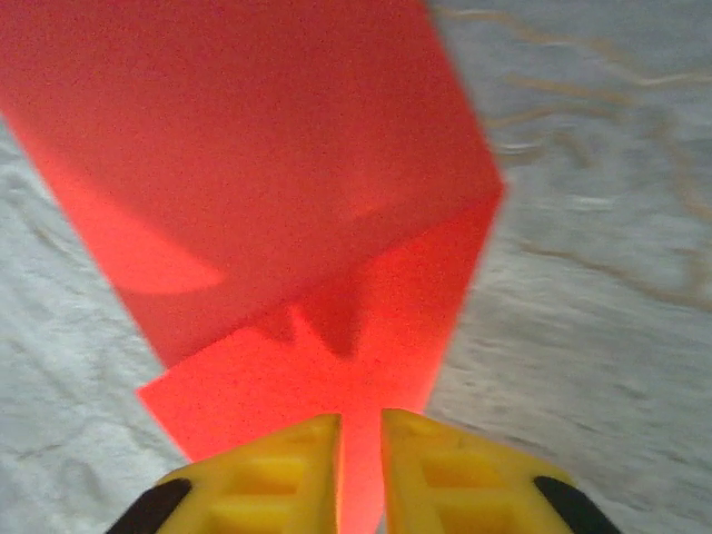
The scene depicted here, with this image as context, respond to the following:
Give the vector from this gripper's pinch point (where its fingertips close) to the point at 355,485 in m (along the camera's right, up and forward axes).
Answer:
(-0.002, -0.024, 0.025)

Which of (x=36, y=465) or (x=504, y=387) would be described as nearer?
(x=504, y=387)

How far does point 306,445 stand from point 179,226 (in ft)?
0.252

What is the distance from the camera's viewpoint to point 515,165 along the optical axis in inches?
3.35

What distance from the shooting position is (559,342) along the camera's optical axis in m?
0.089

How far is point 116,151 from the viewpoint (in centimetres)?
12.7

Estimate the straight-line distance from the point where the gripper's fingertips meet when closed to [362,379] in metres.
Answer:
0.018

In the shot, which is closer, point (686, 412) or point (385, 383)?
point (686, 412)

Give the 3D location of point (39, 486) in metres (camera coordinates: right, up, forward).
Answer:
(-0.145, -0.100, 0.196)

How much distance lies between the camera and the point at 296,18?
9.4cm

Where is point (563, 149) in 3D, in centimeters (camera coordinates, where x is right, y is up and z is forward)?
(3.9, 2.2, 8.1)

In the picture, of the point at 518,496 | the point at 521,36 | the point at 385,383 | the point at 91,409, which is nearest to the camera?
the point at 518,496

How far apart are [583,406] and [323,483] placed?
0.192 feet

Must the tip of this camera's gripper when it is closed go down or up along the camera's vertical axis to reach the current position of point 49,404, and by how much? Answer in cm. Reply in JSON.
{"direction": "down", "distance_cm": 2.1}

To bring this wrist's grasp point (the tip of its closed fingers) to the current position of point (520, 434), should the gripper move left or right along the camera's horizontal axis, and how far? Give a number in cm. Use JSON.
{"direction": "right", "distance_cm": 3.5}

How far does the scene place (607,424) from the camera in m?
0.088

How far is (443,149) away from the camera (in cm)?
9.0

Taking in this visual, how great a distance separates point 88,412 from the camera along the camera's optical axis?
16.7cm

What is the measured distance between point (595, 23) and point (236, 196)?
8.5cm

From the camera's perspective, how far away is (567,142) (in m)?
0.081

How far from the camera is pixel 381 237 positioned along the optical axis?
9.9 cm

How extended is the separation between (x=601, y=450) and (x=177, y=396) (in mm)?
122

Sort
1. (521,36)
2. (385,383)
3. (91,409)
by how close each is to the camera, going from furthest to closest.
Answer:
(91,409) → (385,383) → (521,36)

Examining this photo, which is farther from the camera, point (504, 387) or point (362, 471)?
point (362, 471)

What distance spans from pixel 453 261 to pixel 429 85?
37 mm

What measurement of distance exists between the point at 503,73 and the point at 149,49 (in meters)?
0.090

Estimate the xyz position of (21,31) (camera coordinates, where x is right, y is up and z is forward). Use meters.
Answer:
(-0.103, 0.072, 0.133)
